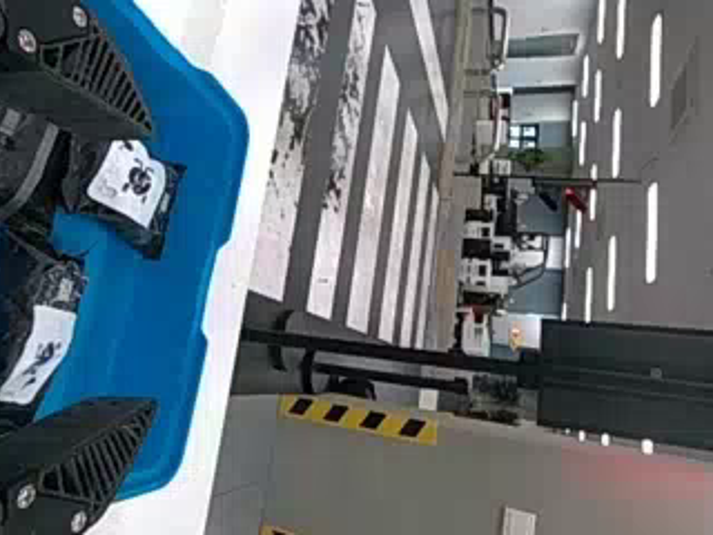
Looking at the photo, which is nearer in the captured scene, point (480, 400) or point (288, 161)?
point (288, 161)

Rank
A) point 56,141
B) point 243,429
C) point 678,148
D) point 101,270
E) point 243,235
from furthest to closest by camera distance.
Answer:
point 678,148 → point 243,429 → point 243,235 → point 101,270 → point 56,141

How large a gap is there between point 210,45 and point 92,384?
358 mm

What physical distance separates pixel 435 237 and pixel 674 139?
3.006m

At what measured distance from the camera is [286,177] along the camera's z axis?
7.726ft

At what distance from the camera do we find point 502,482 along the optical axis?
6.905 feet

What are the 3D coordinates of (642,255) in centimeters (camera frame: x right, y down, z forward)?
(374.5, -16.2, 654.5)

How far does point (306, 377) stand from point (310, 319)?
0.332 m

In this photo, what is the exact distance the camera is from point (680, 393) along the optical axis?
4.516ft

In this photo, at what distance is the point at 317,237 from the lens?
278.9cm

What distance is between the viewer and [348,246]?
3.324m

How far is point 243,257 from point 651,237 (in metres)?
6.804

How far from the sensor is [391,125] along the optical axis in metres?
4.144

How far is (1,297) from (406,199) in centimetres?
476.7

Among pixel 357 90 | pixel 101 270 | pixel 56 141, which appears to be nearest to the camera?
pixel 56 141

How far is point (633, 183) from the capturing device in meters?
7.212

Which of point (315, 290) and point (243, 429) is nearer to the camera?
point (243, 429)

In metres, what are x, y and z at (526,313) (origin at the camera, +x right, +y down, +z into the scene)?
(3.658, 0.987, 10.674)

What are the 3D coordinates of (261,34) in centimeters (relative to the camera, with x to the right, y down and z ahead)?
(-12.0, -29.3, 59.8)

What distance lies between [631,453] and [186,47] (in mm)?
2335

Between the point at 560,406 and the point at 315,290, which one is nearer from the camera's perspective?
the point at 560,406

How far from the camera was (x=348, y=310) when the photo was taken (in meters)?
3.434

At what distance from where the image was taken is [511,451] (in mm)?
2128
